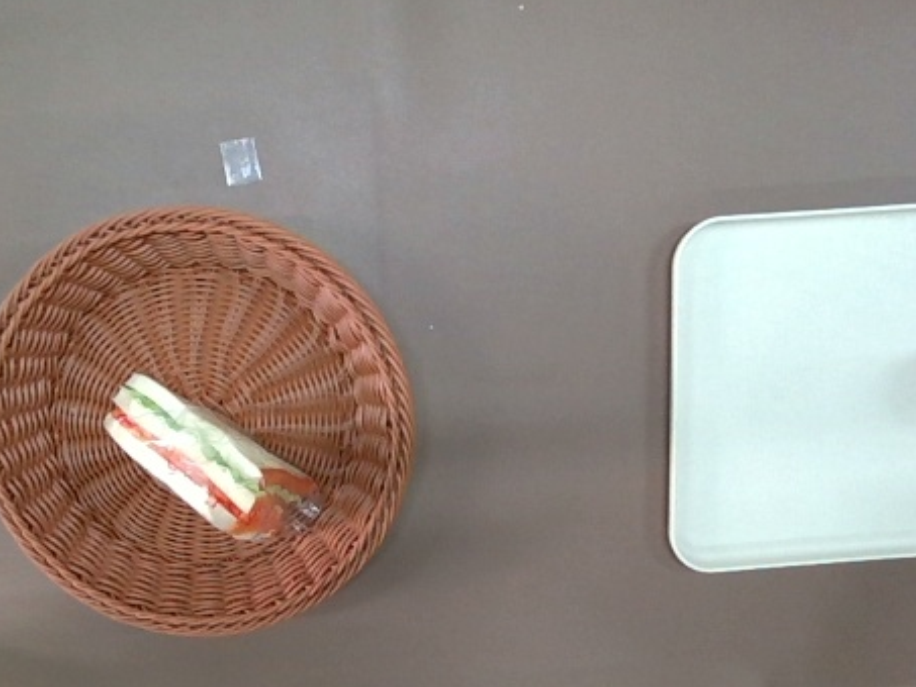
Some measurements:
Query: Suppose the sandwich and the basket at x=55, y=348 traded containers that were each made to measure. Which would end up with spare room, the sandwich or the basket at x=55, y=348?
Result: the sandwich
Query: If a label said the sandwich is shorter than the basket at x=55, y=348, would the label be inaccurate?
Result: no
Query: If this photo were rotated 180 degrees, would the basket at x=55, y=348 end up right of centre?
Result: yes
